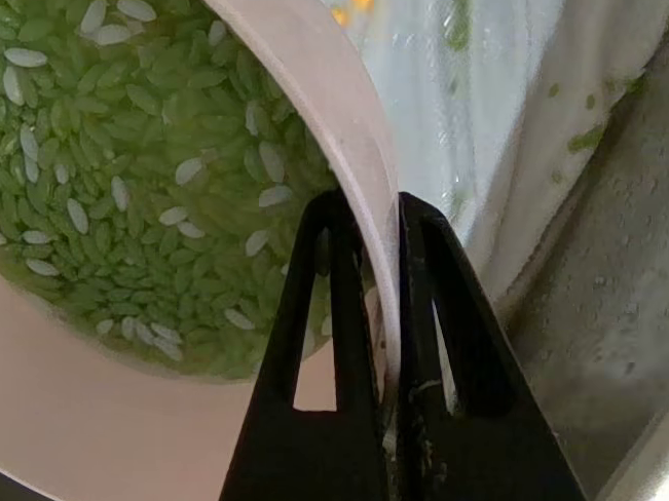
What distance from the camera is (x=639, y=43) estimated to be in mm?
336

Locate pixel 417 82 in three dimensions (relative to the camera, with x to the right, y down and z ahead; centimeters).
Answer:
(4.5, -9.4, 37.1)

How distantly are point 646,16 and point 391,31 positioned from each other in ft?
0.421

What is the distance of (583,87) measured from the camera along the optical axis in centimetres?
35.7

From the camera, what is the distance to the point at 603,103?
0.354 metres

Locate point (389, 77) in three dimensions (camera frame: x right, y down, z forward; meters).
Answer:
(0.030, -0.097, 0.370)

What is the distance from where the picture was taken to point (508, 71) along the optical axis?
1.201 ft

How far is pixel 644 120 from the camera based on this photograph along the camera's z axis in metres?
0.321

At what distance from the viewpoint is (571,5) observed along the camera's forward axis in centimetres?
35.5

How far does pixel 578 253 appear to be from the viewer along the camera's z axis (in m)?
0.347

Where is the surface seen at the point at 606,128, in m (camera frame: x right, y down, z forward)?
(0.143, -0.065, 0.356)

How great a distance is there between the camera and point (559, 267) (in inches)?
14.46

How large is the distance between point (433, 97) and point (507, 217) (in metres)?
0.081

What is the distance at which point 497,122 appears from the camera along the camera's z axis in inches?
14.68
